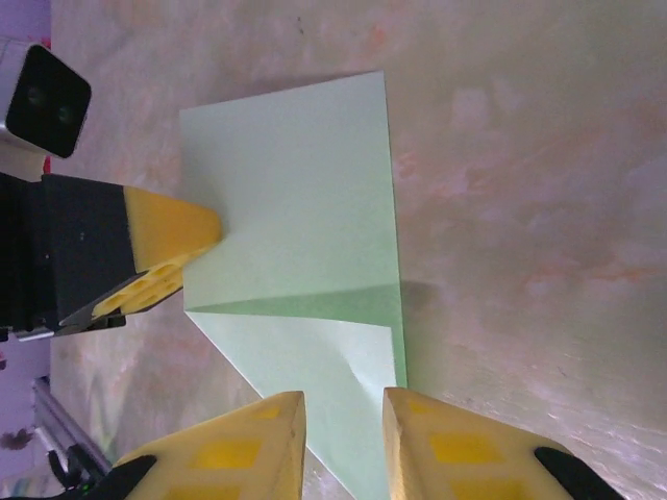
Does pixel column 41, row 26 lie farther from the camera than pixel column 211, row 240?
yes
Judging from the image, how far is pixel column 211, row 240 from the sheet at column 297, row 208 (m)? A rough figure will do. Reply in plain English.
0.04 metres
Taking depth into account, what's the distance between pixel column 267, row 257 and pixel column 419, row 29 (m)? A rough figure will do. Reply in plain English.
Close to 0.11 metres.
How much extra depth does pixel column 419, row 29 have over pixel column 527, row 301 (m)? A rough figure will do. Reply in plain English.
The gap is 0.03 metres.
Range to the sheet at column 297, row 208 (m)? A rough figure will do. Reply in plain English.
It's roughly 0.18 metres from the lens.
Need depth of pixel column 47, row 53 from the camera. Report lengths in m. A rough figure will do. Reply in plain English.
About 0.18 metres.
the depth at pixel column 99, row 446 (m)? A rough figure will do. Reply in plain English.
Depth: 0.42 metres.
is pixel column 267, row 257 closer than 0.3 metres to the camera
yes
